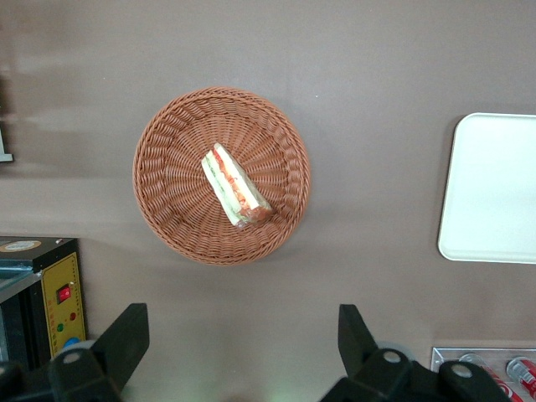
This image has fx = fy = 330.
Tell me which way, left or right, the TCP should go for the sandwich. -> left
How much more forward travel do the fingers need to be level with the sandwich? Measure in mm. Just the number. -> 337
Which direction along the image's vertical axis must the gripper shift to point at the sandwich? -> up
